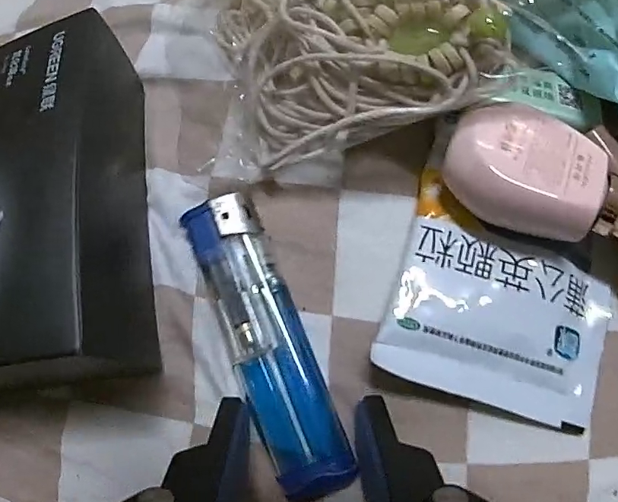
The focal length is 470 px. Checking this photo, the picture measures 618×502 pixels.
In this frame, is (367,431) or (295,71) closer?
(367,431)

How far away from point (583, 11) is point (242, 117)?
0.378 ft

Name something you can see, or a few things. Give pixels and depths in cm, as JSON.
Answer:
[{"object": "translucent blue plastic lighter", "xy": [268, 345], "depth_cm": 11.7}]

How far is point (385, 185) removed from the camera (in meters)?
0.136

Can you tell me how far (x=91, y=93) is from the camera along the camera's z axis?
10.6 centimetres

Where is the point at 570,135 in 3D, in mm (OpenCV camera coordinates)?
(69, -32, 107)

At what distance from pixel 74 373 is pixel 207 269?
46mm

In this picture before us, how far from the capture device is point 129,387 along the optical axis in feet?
0.398

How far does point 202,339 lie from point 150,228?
3.8 centimetres

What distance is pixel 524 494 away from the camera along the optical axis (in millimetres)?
106

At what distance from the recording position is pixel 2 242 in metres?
0.089

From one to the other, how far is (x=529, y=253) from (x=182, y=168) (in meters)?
0.106

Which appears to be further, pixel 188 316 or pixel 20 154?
pixel 188 316

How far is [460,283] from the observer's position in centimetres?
11.9

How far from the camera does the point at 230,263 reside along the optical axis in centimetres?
12.5

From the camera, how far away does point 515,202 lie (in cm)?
10.8

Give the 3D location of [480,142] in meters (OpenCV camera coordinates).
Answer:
(0.043, -0.028, 0.110)
